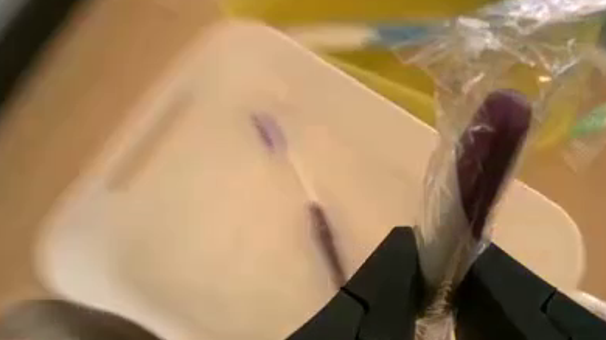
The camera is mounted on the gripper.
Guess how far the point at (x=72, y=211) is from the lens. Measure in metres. Roughly 0.290 metres.
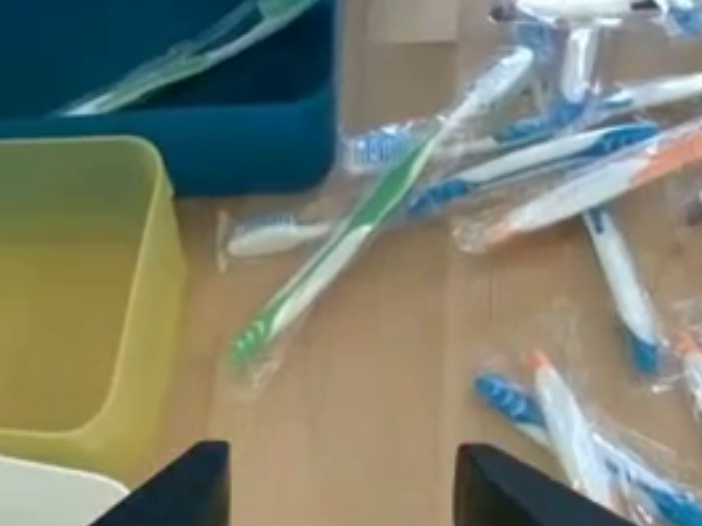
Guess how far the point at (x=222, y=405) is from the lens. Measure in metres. Roughly 0.347 metres.
